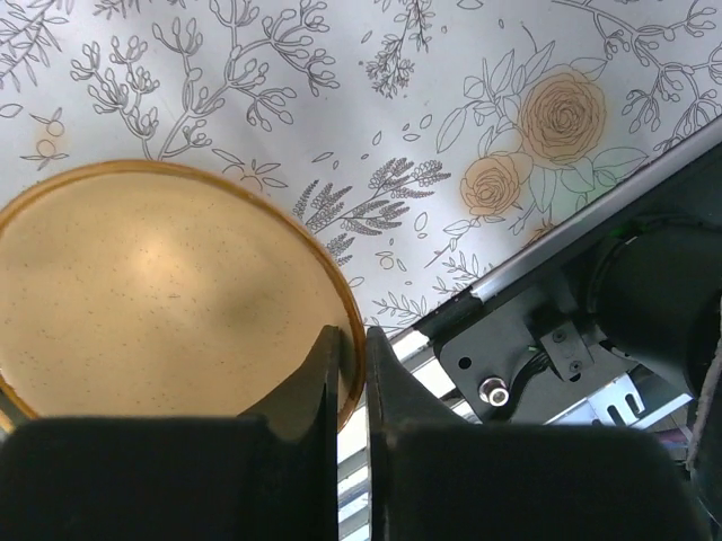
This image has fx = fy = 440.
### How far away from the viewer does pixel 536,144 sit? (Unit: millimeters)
around 191mm

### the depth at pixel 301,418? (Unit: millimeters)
around 72mm

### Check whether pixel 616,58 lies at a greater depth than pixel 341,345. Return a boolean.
true

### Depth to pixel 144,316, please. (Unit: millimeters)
around 163mm

